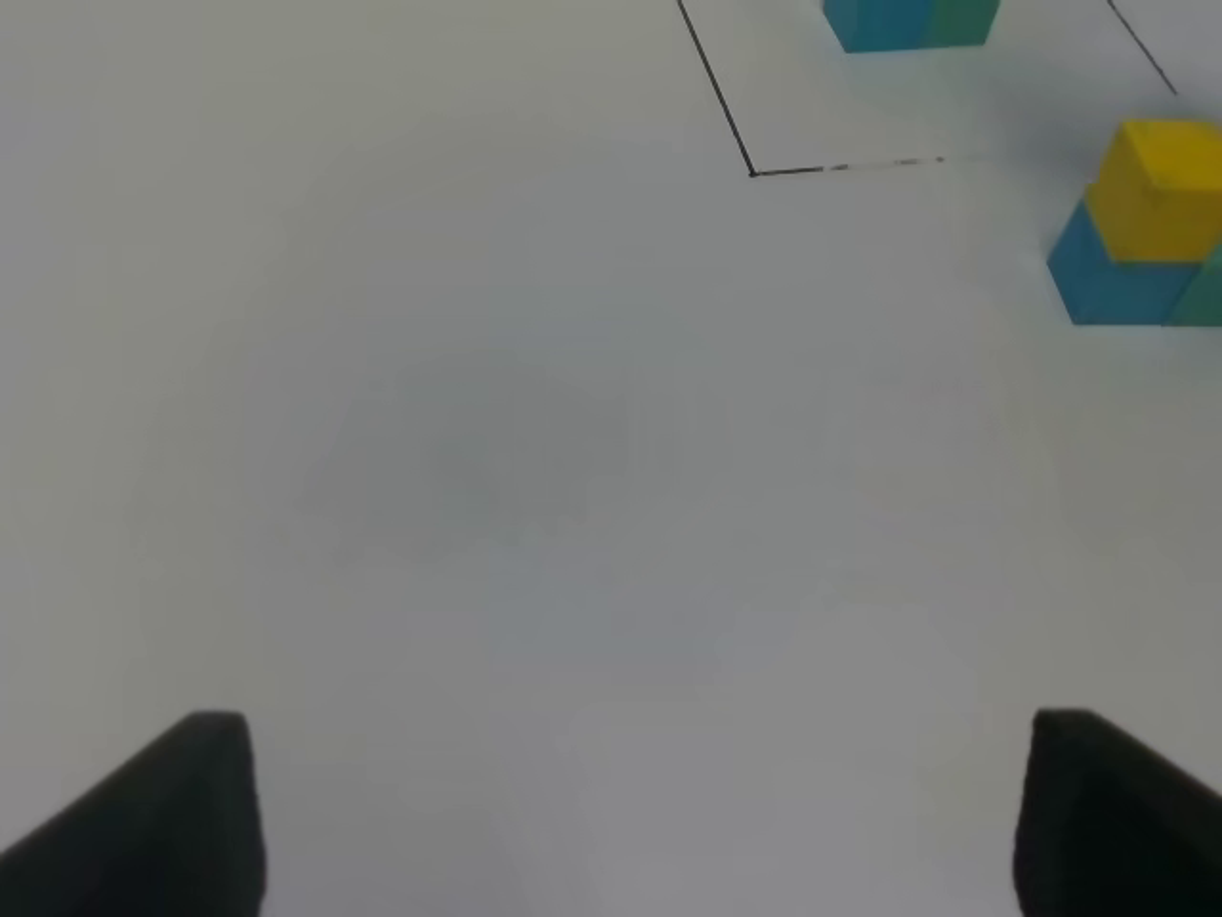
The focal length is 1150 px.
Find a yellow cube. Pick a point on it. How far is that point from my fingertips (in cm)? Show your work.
Where the fingertips would meet: pixel (652, 748), depth ≈ 12.4 cm
Yellow cube: pixel (1156, 195), depth ≈ 44.7 cm
Ahead = object depth - fingertip depth = 44.7 - 12.4 = 32.3 cm
Right of the fingertips ≈ 20.1 cm
Down from the fingertips ≈ -13.3 cm
Distance = √(ahead² + right² + down²) = √(32.3² + 20.1² + (-13.3)²) = 40.3 cm
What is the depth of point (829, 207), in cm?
53.5
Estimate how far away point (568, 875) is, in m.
0.337
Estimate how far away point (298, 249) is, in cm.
48.7
